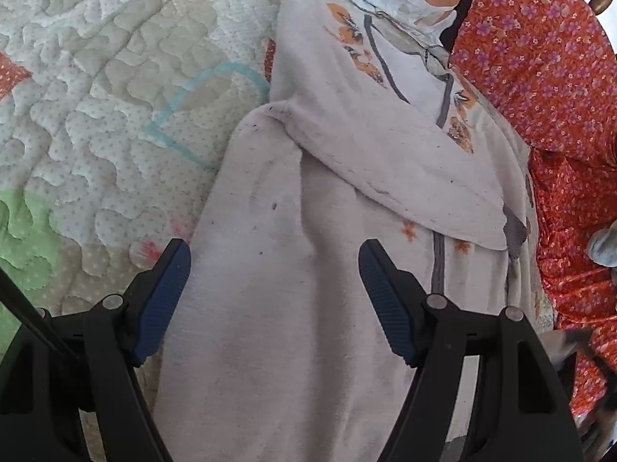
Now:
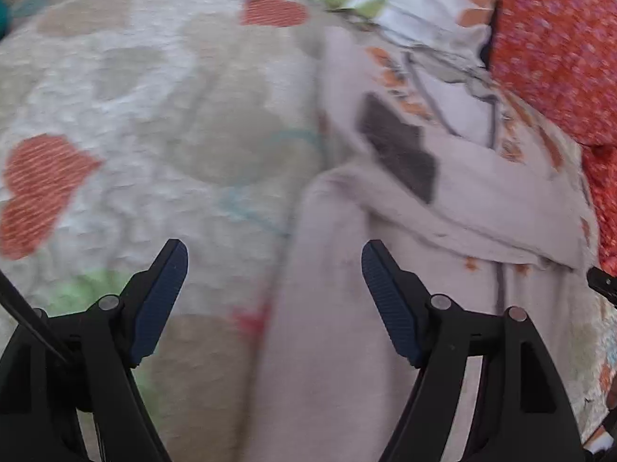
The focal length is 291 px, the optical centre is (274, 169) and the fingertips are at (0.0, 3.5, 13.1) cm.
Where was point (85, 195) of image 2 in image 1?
[6, 108]
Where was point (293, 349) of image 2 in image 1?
[209, 297]
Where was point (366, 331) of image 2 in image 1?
[293, 286]
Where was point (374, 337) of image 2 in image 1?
[301, 293]
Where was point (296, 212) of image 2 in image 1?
[225, 145]
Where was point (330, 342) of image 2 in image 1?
[252, 293]
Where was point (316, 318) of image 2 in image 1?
[236, 263]
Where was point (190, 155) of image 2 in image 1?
[121, 76]
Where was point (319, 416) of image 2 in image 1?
[239, 379]
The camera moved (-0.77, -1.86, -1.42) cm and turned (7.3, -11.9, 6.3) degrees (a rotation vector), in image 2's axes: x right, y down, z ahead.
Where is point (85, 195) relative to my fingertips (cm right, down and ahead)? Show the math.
In image 1: (6, 108)
Lens distortion: too large to triangulate
Depth by eye: about 14.8 cm
Right of the camera: about -11.4 cm
Down from the camera: about 1.5 cm
Offset = (right, down, depth) - fingertips = (-11.4, 1.5, 14.8) - (0.0, 3.5, 13.1) = (-11.4, -2.0, 1.7) cm
Is that point where the fingertips would close? no
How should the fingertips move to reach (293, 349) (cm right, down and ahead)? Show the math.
In image 1: (209, 297)
Lens distortion: too large to triangulate
Depth by eye: about 13.6 cm
Right of the camera: about 1.0 cm
Down from the camera: about 9.8 cm
Offset = (right, down, depth) - fingertips = (1.0, 9.8, 13.6) - (0.0, 3.5, 13.1) = (1.0, 6.3, 0.5) cm
Is that point where the fingertips would close? no
